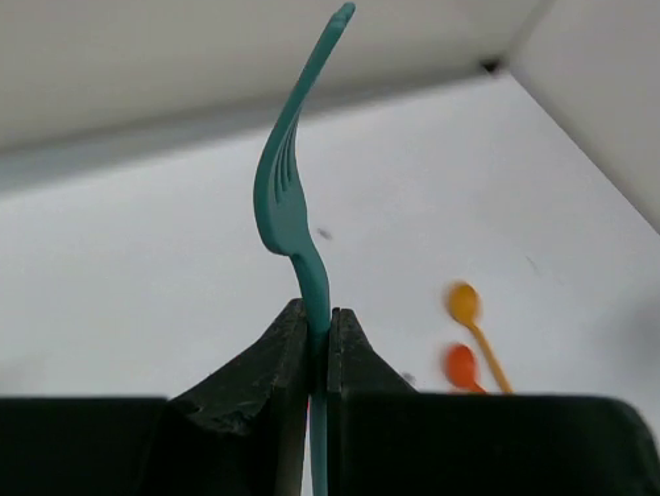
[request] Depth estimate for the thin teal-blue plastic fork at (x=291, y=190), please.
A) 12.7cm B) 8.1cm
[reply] A
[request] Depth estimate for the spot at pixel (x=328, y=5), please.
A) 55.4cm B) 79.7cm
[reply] A
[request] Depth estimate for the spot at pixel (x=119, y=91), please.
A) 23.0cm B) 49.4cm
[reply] B
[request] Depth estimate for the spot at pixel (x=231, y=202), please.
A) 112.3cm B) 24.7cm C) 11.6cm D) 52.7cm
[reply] D
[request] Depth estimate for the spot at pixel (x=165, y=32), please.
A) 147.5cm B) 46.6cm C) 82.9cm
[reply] B
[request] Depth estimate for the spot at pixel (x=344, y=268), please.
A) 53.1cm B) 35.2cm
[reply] A
